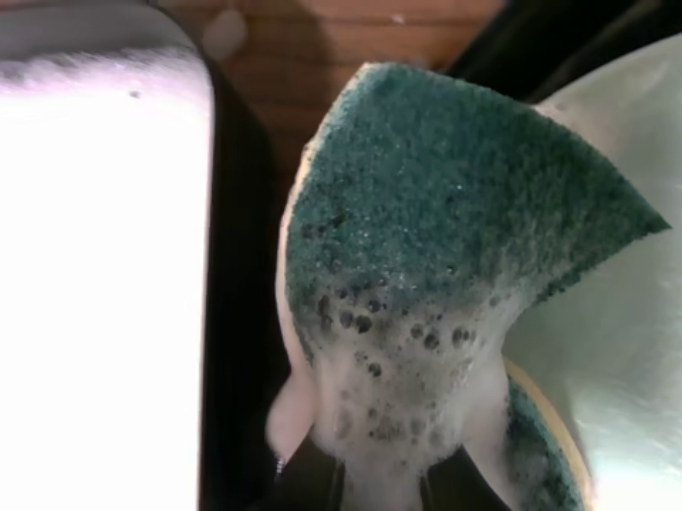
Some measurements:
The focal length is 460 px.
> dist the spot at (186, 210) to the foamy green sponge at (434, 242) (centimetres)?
about 5.8 centimeters
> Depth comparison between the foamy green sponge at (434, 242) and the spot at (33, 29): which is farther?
the spot at (33, 29)
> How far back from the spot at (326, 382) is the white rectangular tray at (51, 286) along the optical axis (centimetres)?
about 4.8 centimeters
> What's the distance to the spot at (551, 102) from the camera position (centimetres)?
about 11.0 centimeters
